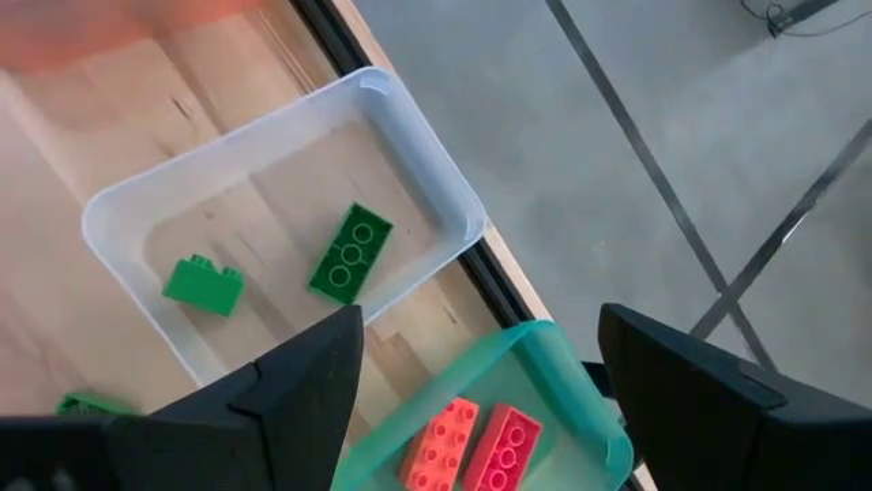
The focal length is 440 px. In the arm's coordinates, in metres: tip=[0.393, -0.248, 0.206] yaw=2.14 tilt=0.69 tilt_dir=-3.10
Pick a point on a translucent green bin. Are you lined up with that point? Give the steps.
Translucent green bin: at (545, 347)
Spot straight below the gripper: (339, 338)
Offset right in the picture ≈ 0.139 m
Offset up in the picture ≈ -0.006 m
Picture right, in the arm's axes = (cos(yaw), sin(yaw)) = (cos(2.14), sin(2.14)) = (-0.539, 0.842)
Picture up, in the arm's axes = (-sin(yaw), cos(yaw)) = (-0.842, -0.539)
Move = offset right × picture right + offset up × picture up = 0.139 × (-0.539, 0.842) + (-0.006) × (-0.842, -0.539) = (-0.070, 0.120) m
New position = tip + move = (0.393, -0.248) + (-0.070, 0.120) = (0.323, -0.128) m
Distance to move = √((-0.070)² + 0.120²) = 0.139 m
Lined up (within 0.02 m)? 0.139 ≥ 0.02, so no
